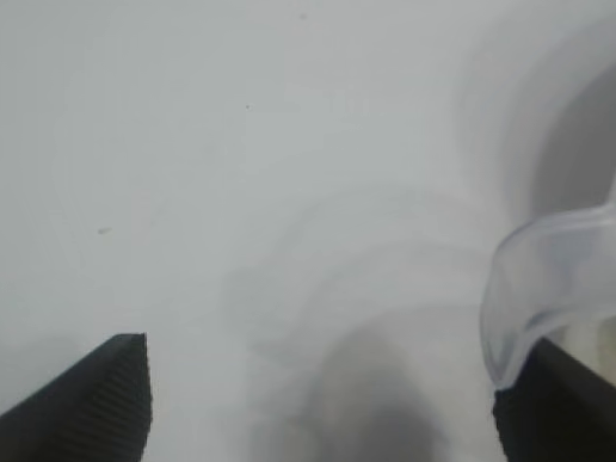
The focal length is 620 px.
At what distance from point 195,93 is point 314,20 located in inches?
2.54

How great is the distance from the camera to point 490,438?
155 mm

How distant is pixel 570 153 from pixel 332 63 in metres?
0.100

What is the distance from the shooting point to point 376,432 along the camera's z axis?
160mm

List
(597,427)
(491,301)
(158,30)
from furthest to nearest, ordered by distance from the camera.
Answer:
(158,30), (491,301), (597,427)

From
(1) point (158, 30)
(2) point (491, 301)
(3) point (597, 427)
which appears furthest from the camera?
(1) point (158, 30)

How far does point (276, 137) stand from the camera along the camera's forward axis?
0.228 m

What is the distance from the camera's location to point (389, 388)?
166 mm

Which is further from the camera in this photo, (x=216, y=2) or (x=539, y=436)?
(x=216, y=2)

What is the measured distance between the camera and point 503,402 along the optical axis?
0.119 metres

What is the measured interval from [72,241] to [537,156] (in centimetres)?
15.9

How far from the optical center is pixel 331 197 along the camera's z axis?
20.8 cm

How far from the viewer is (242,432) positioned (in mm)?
164

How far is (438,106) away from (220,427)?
5.41 inches

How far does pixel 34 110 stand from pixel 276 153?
10.5 cm

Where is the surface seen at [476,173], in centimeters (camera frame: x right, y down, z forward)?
(5.7, -1.9, 20.6)

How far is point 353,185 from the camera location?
0.690ft

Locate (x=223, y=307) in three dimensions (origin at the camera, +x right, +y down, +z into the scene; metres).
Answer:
(-0.025, 0.023, 0.187)

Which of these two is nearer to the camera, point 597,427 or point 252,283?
point 597,427

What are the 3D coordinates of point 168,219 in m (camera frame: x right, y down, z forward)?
(-0.047, -0.004, 0.210)

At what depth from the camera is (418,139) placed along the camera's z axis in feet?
0.721

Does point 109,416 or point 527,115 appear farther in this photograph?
point 527,115

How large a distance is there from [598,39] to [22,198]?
225mm
